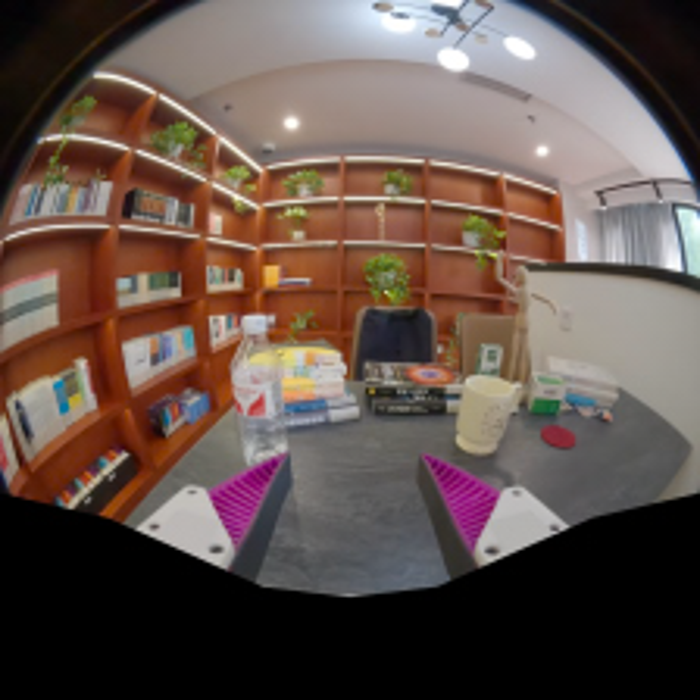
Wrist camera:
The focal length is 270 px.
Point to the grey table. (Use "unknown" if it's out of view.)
column 360, row 470
